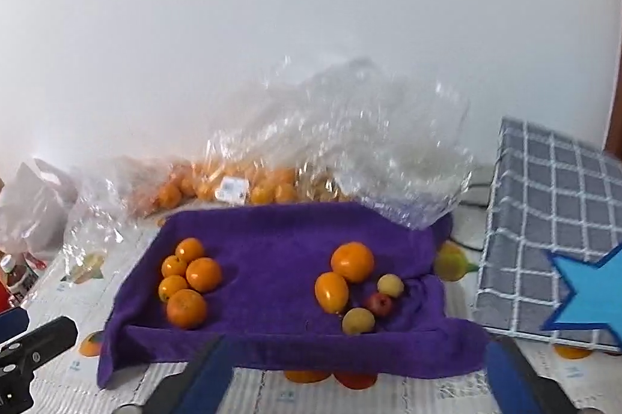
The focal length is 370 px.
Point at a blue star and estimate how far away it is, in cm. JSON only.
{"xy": [608, 297], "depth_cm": 30.3}
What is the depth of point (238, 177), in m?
0.529
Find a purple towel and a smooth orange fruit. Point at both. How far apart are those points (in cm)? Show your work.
Purple towel: at (270, 253), depth ≈ 43.0 cm
Smooth orange fruit: at (351, 258), depth ≈ 36.3 cm
Offset across the image ≈ 9.7 cm
Depth offset = 43.0 − 36.3 = 6.7 cm
Straight-line distance = √(offset across the image² + depth offset²) = √(9.7² + 6.7²) = 11.8 cm
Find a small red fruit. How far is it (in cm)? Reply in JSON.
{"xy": [381, 305], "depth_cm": 33.2}
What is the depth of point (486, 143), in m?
0.581
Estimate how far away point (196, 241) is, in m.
0.415
